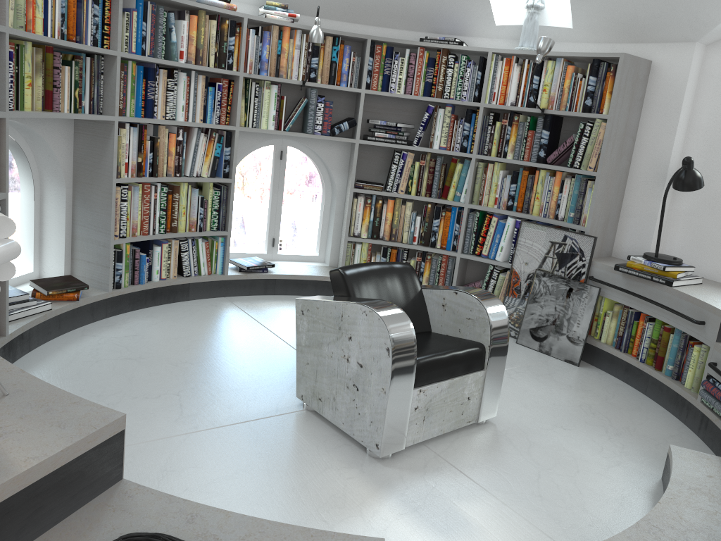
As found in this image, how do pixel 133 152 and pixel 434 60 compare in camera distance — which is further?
pixel 434 60

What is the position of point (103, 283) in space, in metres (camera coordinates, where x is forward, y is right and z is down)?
(4.01, -1.65, 0.20)

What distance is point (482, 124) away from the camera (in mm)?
4713

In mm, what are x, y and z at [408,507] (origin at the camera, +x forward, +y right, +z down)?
(2430, 188, 996)

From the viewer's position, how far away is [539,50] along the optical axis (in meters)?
4.16

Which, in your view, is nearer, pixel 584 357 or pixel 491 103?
pixel 584 357

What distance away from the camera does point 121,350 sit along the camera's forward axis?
11.7ft

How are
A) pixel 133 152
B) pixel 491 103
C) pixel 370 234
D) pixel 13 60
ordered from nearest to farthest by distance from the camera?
pixel 13 60
pixel 133 152
pixel 491 103
pixel 370 234

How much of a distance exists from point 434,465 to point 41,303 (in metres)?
2.36

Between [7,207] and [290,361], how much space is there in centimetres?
169

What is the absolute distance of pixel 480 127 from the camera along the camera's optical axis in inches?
184

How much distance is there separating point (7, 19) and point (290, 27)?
2.11 m

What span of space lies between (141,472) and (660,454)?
8.03 feet

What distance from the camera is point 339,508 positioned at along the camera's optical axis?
2372 mm

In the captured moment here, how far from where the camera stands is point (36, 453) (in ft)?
4.26

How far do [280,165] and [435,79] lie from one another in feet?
4.71

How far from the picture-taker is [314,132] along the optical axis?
15.7 feet

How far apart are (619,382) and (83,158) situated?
145 inches

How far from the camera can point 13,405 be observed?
1.48 m

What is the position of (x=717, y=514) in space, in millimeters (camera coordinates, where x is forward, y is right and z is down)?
(2324, 1328, 978)

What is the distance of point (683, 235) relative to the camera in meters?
4.20

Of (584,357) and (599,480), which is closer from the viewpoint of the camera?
(599,480)

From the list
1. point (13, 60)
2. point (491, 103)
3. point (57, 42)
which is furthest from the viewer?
point (491, 103)
